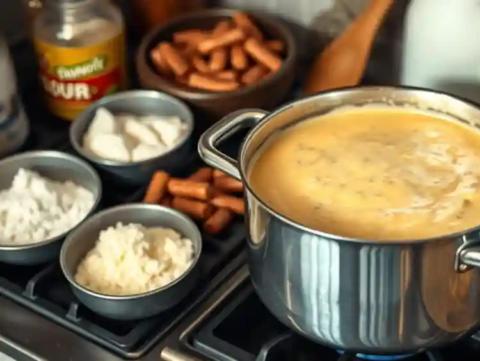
> Who is nearer to the camera, the small steel bowl at (x=138, y=301) or the sausage pile at (x=219, y=56)?
The small steel bowl
> Determine whether the small steel bowl at (x=138, y=301) is narrower than 2 inches. Return a boolean.
False
> Determine the length of the dark wooden bowl at (x=226, y=99). Use inches. Round it.
6 inches
> How long is the sausage pile at (x=219, y=56) from one end to the other? Use inches. Round it.
5 inches
